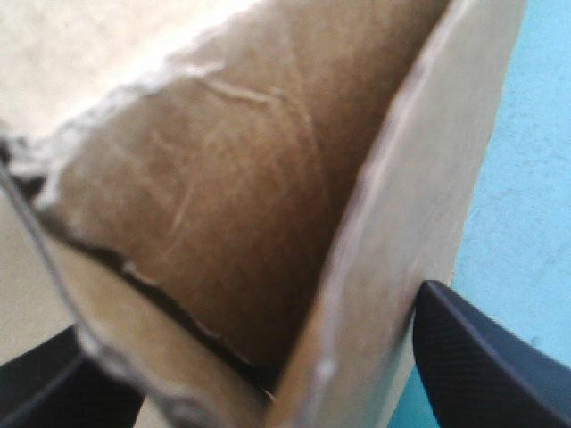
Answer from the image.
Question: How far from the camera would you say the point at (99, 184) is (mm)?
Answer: It's roughly 64 mm from the lens.

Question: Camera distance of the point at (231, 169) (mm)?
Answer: About 77 mm.

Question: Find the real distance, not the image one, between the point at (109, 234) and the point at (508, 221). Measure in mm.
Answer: ~213 mm

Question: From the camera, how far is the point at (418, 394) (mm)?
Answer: Roughly 203 mm from the viewpoint.

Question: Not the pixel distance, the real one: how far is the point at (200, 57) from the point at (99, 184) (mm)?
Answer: I get 24 mm.

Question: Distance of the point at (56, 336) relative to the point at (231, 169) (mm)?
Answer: 49 mm

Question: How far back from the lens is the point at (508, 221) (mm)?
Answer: Somewhere near 227 mm.

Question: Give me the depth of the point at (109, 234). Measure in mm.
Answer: About 67 mm from the camera.

